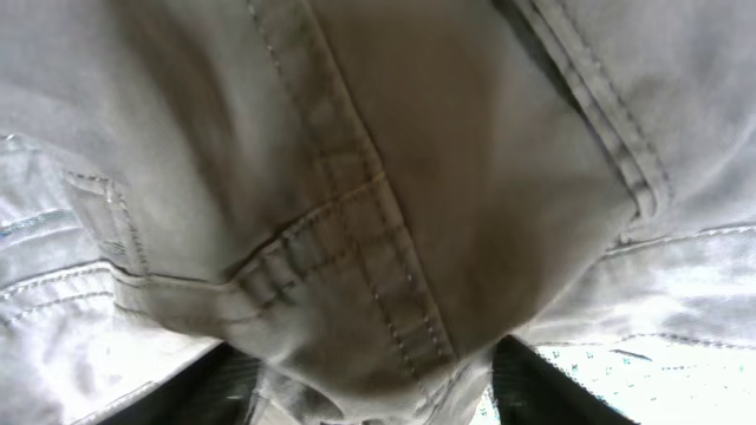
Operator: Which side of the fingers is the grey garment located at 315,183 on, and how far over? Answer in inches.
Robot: left by 0.5
